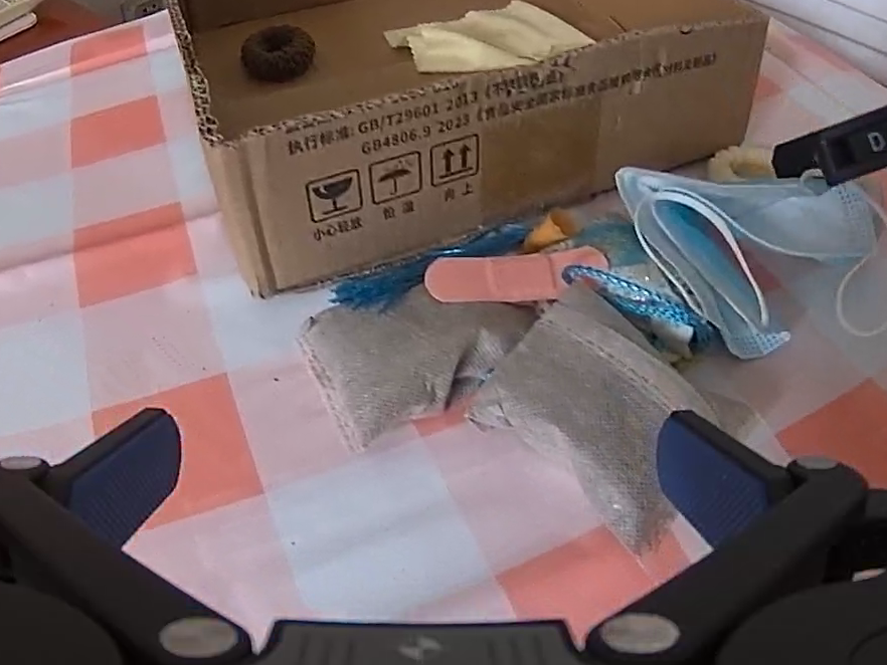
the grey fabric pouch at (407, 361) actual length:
70 mm
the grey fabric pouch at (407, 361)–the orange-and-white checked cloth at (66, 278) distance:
166 mm
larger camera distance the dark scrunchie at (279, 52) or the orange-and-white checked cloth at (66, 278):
The dark scrunchie
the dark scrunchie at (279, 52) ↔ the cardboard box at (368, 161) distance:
155 mm
